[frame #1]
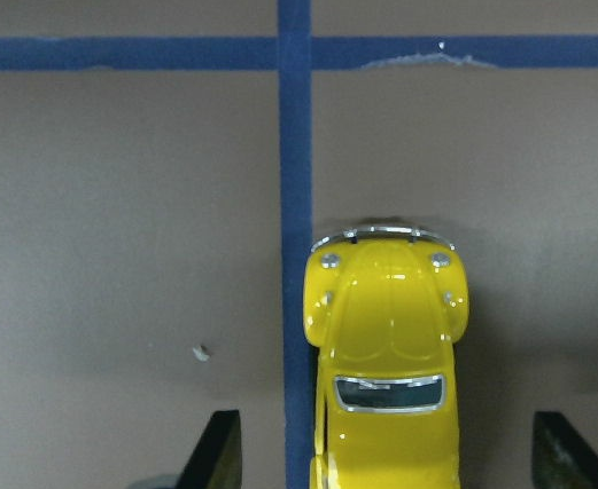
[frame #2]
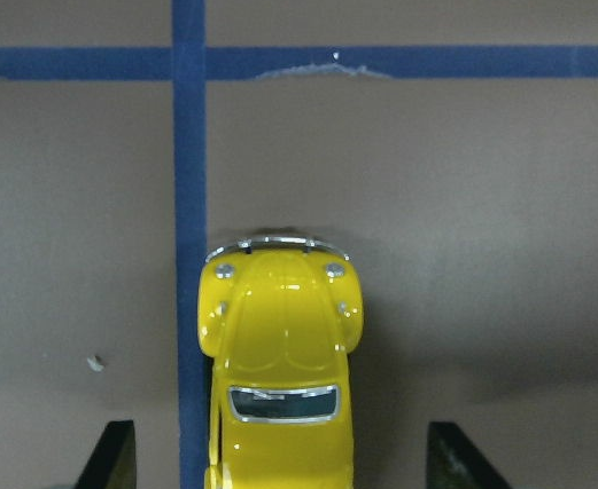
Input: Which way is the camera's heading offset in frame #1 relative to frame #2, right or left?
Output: Left.
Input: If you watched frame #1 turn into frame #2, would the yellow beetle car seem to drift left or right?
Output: Left.
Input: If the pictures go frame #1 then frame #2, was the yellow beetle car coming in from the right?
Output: Yes.
